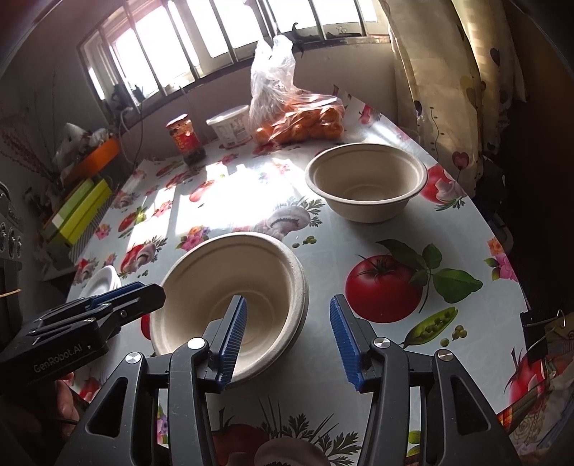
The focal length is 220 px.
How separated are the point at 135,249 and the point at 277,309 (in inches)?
12.48

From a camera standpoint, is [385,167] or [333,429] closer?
[333,429]

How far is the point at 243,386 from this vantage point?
150 millimetres

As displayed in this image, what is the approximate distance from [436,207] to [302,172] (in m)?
0.205

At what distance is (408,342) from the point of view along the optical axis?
0.448ft

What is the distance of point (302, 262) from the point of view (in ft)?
0.717

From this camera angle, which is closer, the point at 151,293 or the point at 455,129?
the point at 151,293

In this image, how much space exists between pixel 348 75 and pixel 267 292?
67.9 centimetres

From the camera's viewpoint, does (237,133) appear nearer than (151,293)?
No

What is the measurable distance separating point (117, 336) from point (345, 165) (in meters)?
0.381

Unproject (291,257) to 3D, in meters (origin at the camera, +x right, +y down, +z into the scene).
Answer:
(0.003, 0.010, 0.159)

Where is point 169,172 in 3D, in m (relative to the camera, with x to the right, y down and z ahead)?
(-0.351, -0.212, 0.573)

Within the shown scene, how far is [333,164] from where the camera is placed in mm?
255

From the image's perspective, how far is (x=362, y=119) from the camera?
0.401 m

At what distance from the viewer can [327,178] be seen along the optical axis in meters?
0.251

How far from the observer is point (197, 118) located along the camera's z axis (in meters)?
0.623

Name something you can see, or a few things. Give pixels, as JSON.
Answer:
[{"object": "curtain", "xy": [441, 82]}]

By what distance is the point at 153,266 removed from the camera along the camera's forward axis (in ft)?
0.944
